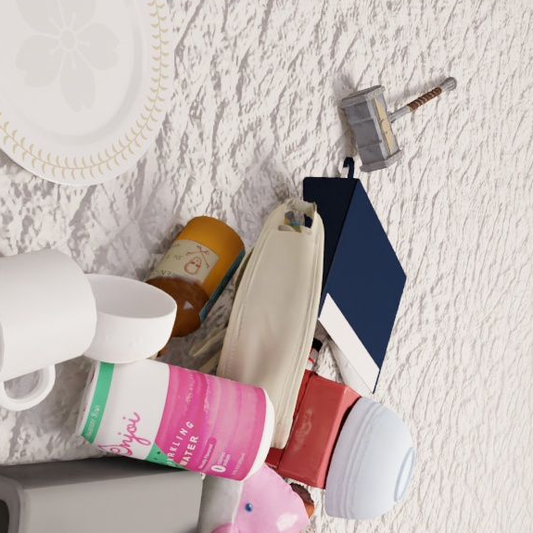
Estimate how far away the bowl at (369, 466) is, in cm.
100.2
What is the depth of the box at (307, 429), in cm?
101.7
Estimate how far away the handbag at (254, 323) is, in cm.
87.0
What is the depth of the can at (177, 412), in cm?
76.9
